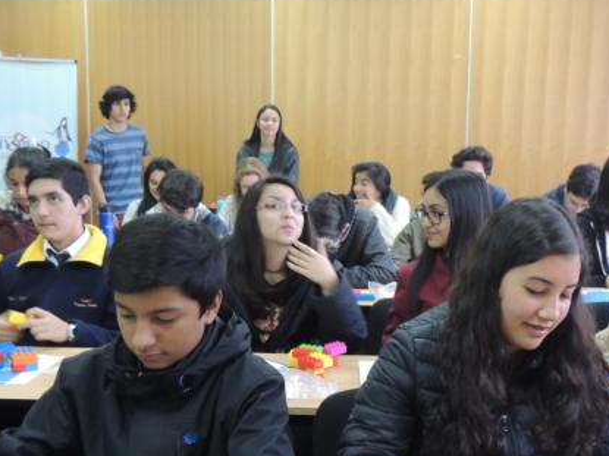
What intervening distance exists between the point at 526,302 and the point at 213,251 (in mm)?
647

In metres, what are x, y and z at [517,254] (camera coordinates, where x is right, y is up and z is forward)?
(0.44, -0.05, 1.65)

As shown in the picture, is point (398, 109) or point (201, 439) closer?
point (201, 439)

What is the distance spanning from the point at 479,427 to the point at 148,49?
712 cm

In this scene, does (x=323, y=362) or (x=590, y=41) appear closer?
(x=323, y=362)

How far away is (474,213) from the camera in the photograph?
3.06 m

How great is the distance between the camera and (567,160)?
7634 millimetres

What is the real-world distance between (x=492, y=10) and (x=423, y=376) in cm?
646

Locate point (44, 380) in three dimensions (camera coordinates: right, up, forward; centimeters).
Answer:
(-85, -50, 268)

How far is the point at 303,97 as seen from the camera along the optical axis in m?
7.95

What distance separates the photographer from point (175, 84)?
816 centimetres

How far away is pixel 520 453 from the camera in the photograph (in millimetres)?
1666

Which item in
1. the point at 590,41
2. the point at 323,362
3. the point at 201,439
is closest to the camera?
the point at 201,439

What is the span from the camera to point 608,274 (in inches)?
176

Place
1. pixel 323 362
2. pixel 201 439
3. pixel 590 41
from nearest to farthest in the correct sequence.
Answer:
pixel 201 439 → pixel 323 362 → pixel 590 41

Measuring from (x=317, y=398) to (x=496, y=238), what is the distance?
96cm

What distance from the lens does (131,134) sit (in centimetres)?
753

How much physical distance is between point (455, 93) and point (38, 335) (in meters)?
5.59

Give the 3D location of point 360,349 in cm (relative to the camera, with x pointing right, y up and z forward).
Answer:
(23, -50, 330)

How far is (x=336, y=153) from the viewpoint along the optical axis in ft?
26.1

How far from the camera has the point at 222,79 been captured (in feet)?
26.4

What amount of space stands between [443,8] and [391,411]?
21.3ft
